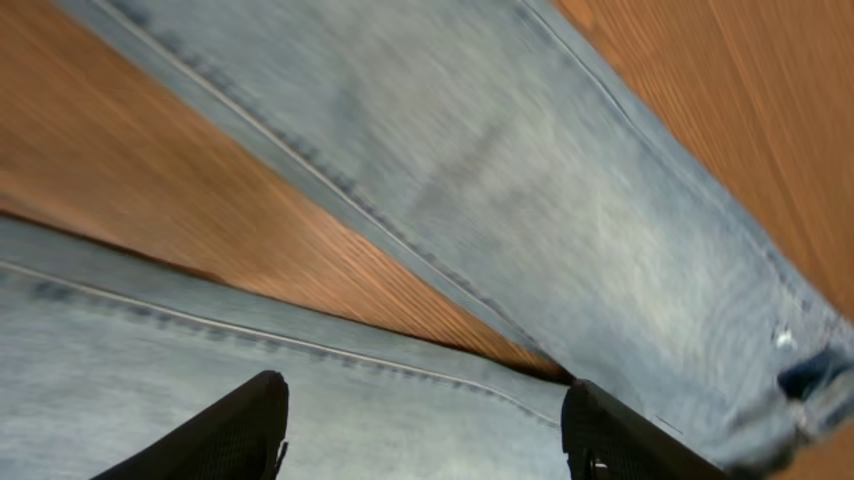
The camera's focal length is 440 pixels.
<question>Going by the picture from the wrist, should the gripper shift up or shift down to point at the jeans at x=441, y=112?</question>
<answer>up</answer>
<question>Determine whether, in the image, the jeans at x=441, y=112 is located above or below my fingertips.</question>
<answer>above</answer>
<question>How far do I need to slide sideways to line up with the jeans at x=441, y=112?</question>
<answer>right: 0.008 metres</answer>
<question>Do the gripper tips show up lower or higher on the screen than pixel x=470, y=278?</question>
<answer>lower</answer>
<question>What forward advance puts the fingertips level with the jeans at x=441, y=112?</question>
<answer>0.190 metres</answer>
